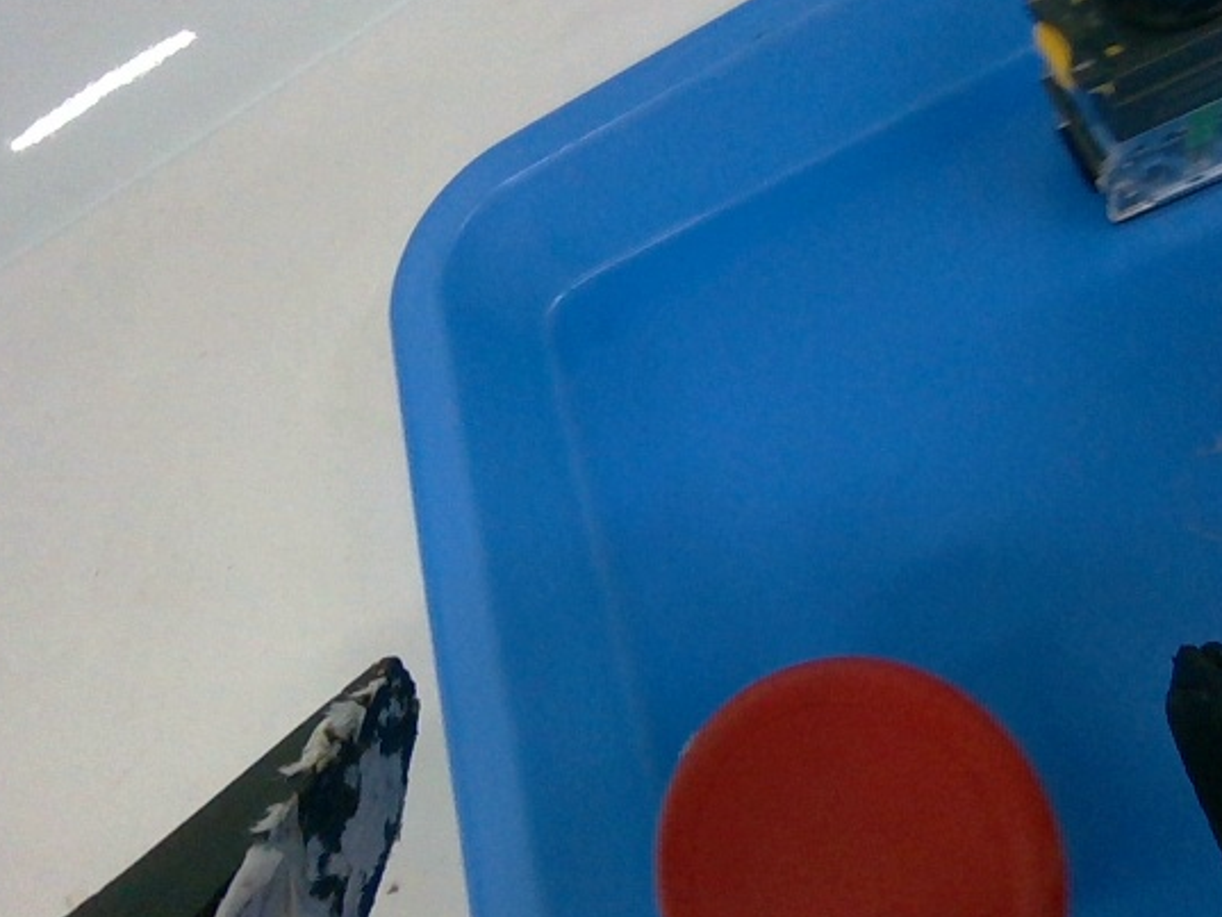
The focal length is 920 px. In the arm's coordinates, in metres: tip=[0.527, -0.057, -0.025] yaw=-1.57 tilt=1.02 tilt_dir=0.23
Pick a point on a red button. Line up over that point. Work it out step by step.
Red button: pixel (865, 831)
Where the gripper would land: (791, 687)
Error right in the image: about 0.010 m
Error up in the image: about -0.016 m
Image right, in the arm's axes = (cos(yaw), sin(yaw)) = (cos(-1.57), sin(-1.57)) = (0.001, -1.000)
Image up, in the arm's axes = (-sin(yaw), cos(yaw)) = (1.000, 0.001)
Move = error right * image right + error up * image up = 0.010 * (0.001, -1.000) + (-0.016) * (1.000, 0.001) = (-0.016, -0.010) m
New position = tip + move = (0.527, -0.057) + (-0.016, -0.010) = (0.511, -0.067) m
Distance to move = sqrt((-0.016)^2 + (-0.010)^2) = 0.019 m
Lined up before moving (within 0.02 m)? 0.019 < 0.02, so yes
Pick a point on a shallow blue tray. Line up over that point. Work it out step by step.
Shallow blue tray: pixel (435, 481)
Where the gripper would land: (791, 687)
Error right in the image: about -0.075 m
Error up in the image: about 0.052 m
Image right, in the arm's axes = (cos(yaw), sin(yaw)) = (cos(-1.57), sin(-1.57)) = (0.001, -1.000)
Image up, in the arm's axes = (-sin(yaw), cos(yaw)) = (1.000, 0.001)
Move = error right * image right + error up * image up = -0.075 * (0.001, -1.000) + 0.052 * (1.000, 0.001) = (0.052, 0.075) m
New position = tip + move = (0.527, -0.057) + (0.052, 0.075) = (0.579, 0.018) m
Distance to move = sqrt(0.052^2 + 0.075^2) = 0.091 m
Lined up before moving (within 0.02 m)? 0.091 >= 0.02, so no
